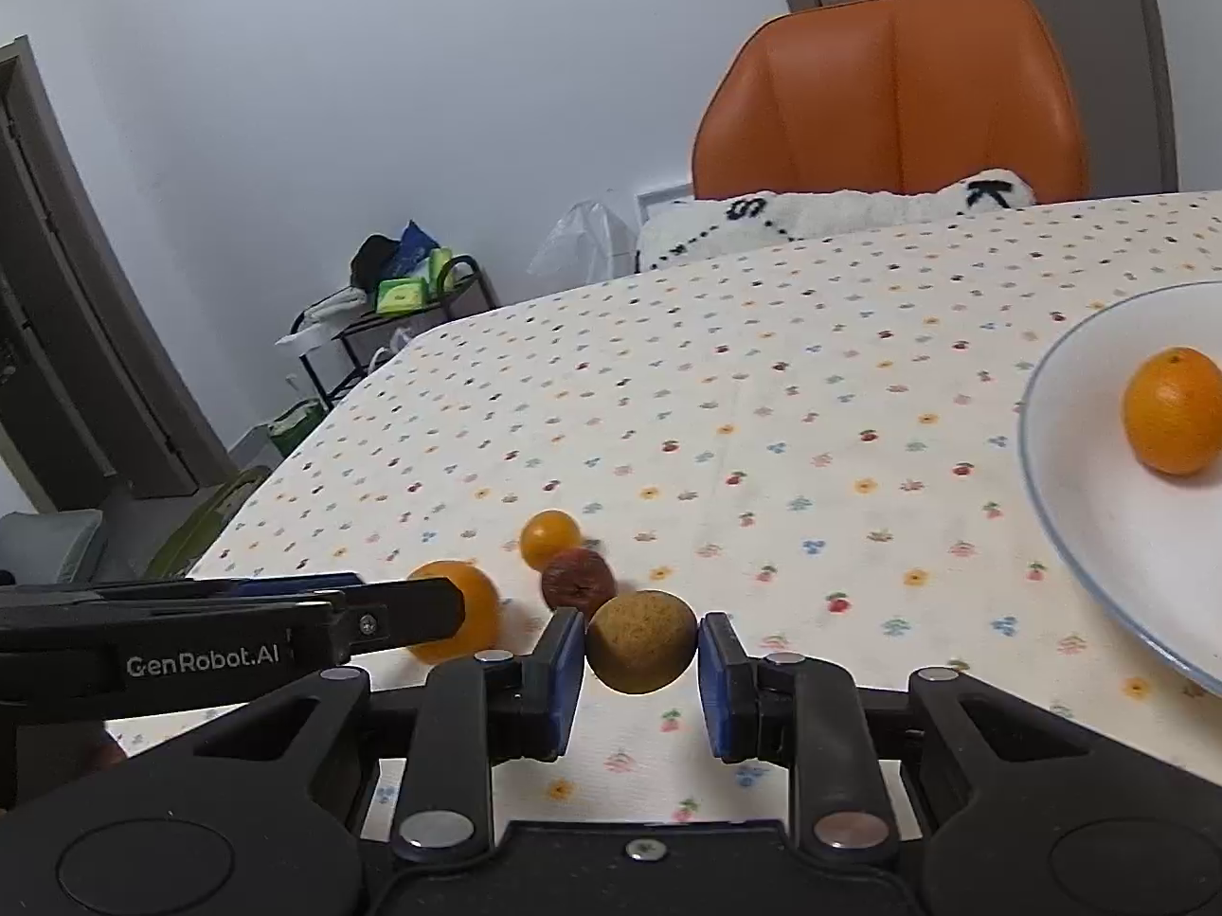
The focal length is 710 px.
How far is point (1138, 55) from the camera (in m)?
1.131
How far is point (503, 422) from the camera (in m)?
0.387
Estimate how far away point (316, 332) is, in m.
1.910
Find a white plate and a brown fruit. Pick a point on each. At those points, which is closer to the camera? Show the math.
White plate: at (1154, 547), depth ≈ 17.1 cm
Brown fruit: at (580, 582), depth ≈ 22.9 cm
Comparison: 17.1 < 22.9
Closer to the camera: white plate
